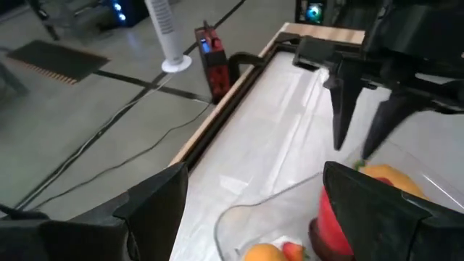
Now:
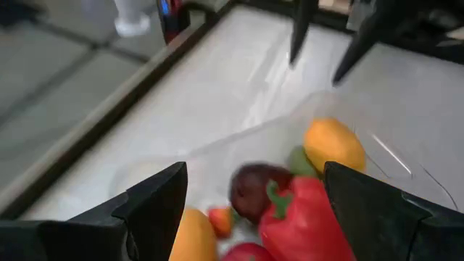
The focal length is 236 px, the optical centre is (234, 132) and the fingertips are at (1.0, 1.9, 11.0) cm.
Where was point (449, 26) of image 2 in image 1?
out of view
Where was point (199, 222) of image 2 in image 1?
[275, 254]
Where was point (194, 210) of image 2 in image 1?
[269, 244]
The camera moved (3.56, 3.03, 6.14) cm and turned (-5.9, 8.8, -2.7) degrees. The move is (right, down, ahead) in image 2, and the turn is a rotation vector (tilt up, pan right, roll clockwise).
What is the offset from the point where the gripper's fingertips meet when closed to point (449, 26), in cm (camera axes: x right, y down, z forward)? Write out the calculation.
In image 1: out of view, so can't triangulate
Depth ≈ 17.7 cm
Right of the camera ≈ 16.4 cm
Down from the camera ≈ -8.1 cm
From the fingertips = (right, down, depth) - fingertips = (16.4, -8.1, 17.7) - (1.0, 1.9, 11.0) = (15.4, -10.0, 6.7) cm
Between the fingers? no
